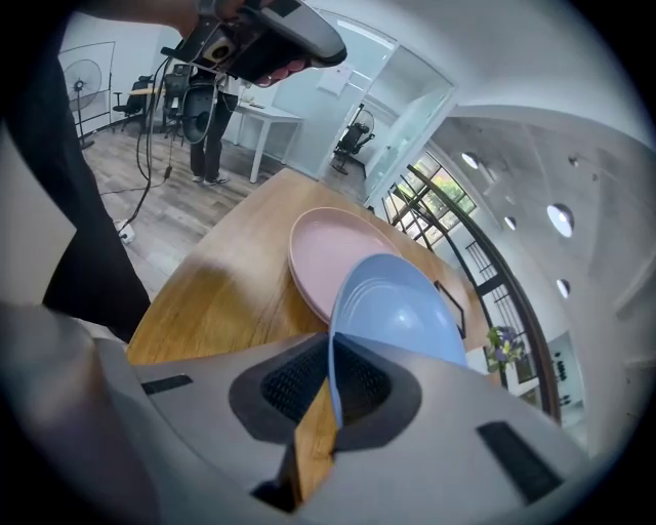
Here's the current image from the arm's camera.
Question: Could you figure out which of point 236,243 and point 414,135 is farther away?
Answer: point 414,135

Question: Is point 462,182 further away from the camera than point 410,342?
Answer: Yes.

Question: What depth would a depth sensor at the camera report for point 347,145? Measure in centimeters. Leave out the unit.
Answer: 340.7

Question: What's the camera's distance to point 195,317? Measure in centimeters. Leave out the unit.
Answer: 13.1

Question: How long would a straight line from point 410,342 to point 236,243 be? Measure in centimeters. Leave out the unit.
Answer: 26.7

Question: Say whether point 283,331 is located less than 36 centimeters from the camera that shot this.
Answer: Yes.

